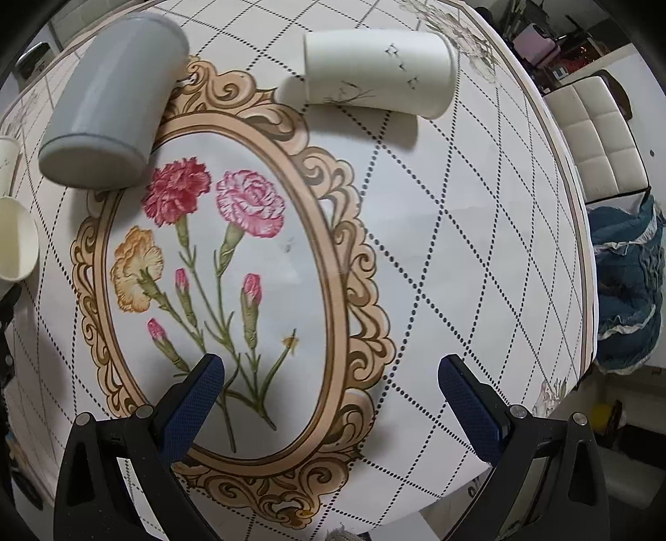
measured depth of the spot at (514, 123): 7.4 inches
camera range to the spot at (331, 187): 5.8 inches
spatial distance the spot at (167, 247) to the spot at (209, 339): 2.4 inches
